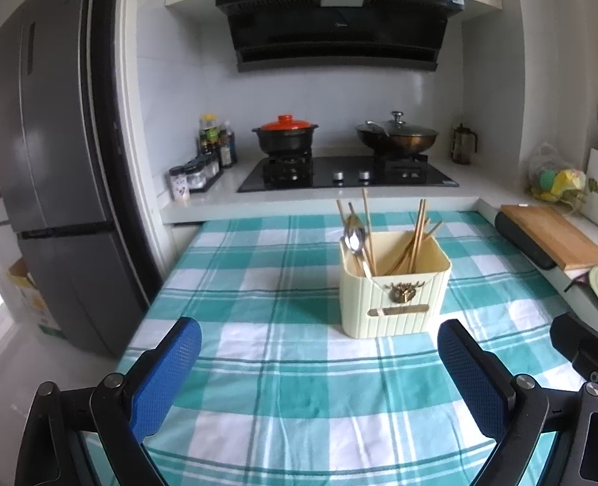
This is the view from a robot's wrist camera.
Query: Which sits further from the lens, point (279, 408) or point (131, 68)?
Result: point (131, 68)
Query: Tell me the distance between the camera and point (356, 75). Write numbers in words.
Result: one hundred eleven centimetres
Query: Which one is more in the foreground, point (128, 33) or point (410, 347)?
Result: point (410, 347)
Query: Tell me the distance between the camera and point (470, 20). Write numbers in words.
Result: eighty-two centimetres
Query: Distance from point (128, 33) to point (131, 68)? Write numbers in words.
Result: eleven centimetres
Query: Tell me the distance from the viewpoint to point (316, 367). Write numbers in words.
Result: thirty-nine centimetres
